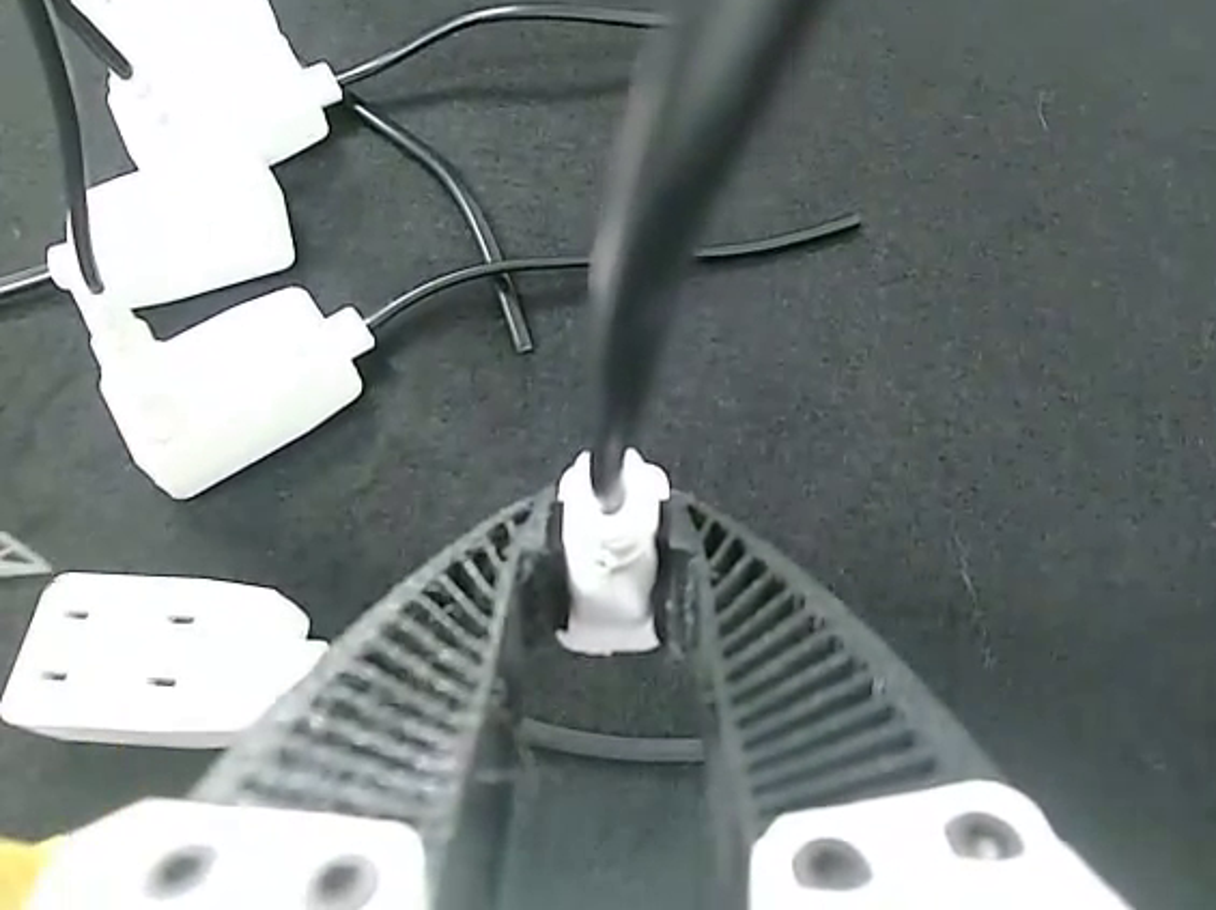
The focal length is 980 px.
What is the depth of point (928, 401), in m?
0.233
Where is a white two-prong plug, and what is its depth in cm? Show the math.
Position in the image: (605, 577)
Edge pixels: (564, 551), (655, 551)
Apparent span = 655 − 564 = 91 px
Physical span ≈ 1.1 cm
Distance = focal length × physical span / apparent span = 980 × 1.1 / 91 = 11.8 cm
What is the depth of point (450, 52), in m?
0.290
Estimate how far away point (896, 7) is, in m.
0.298
